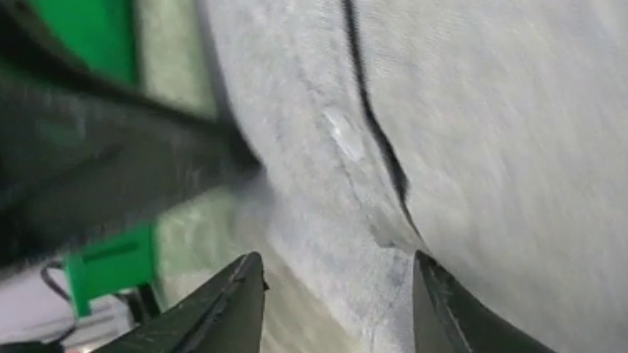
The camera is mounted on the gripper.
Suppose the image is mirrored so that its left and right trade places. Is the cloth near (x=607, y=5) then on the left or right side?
Left
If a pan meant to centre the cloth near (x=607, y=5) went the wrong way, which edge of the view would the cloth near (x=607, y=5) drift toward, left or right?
Right
